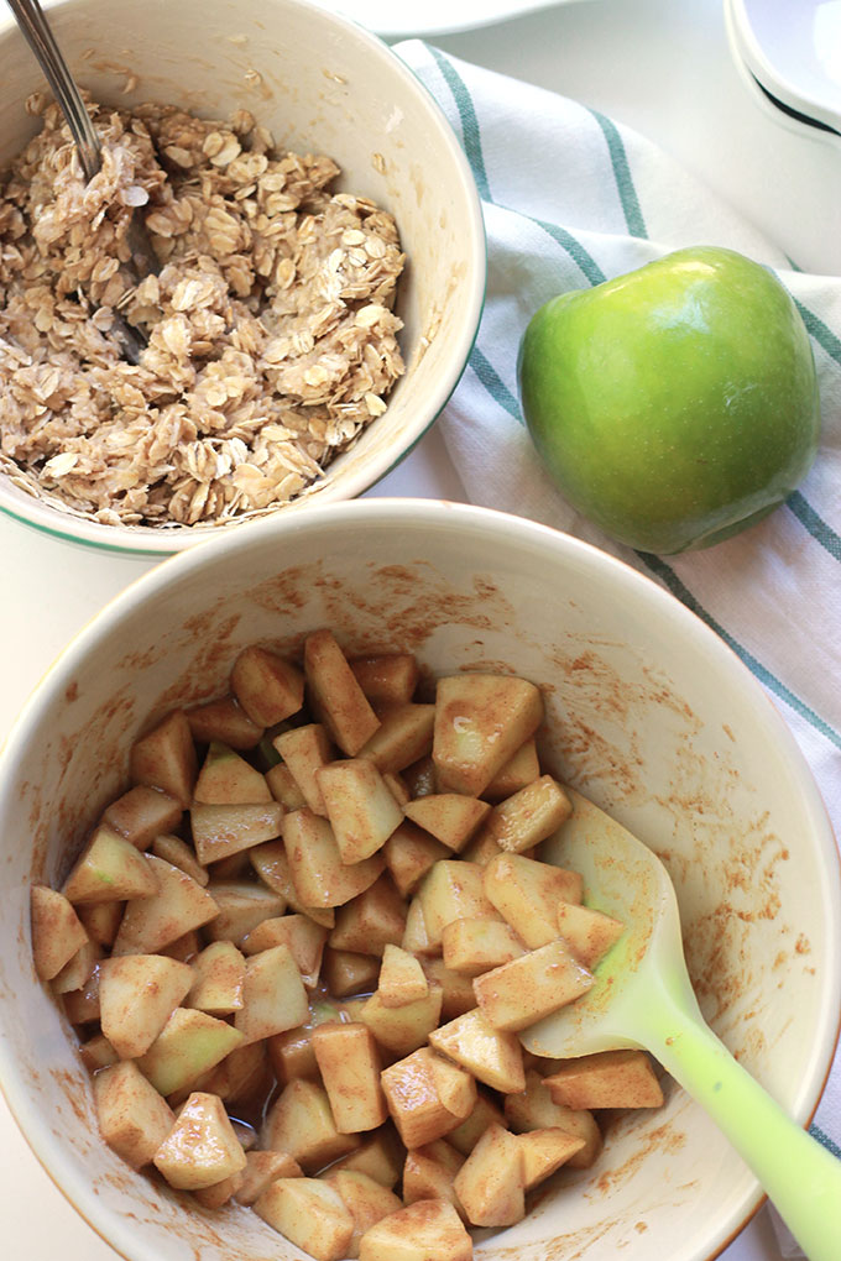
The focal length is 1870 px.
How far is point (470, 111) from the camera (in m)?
0.57
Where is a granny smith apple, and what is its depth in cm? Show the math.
Pixel: (673, 397)
Edges: (537, 448), (810, 348)
Size in pixels = √((810 - 537)² + (448 - 348)²) = 291 px
True size ≈ 7.9 cm
Depth = focal length × true size / size in pixels = 1870 × 7.9 / 291 = 50.8 cm
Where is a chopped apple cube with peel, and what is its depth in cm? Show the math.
Pixel: (605, 1081)
Edges: (543, 1082), (657, 1079)
Size in pixels = √((657 - 543)² + (1082 - 1079)²) = 114 px
True size ≈ 2.8 cm
Depth = focal length × true size / size in pixels = 1870 × 2.8 / 114 = 45.9 cm
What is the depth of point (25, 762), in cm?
42.7
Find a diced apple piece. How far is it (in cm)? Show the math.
Pixel: (531, 987)
Edges: (480, 1006), (583, 966)
Size in pixels = √((583 - 480)² + (1006 - 966)²) = 110 px
True size ≈ 2.7 cm
Depth = focal length × true size / size in pixels = 1870 × 2.7 / 110 = 45.9 cm
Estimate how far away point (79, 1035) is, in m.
0.46
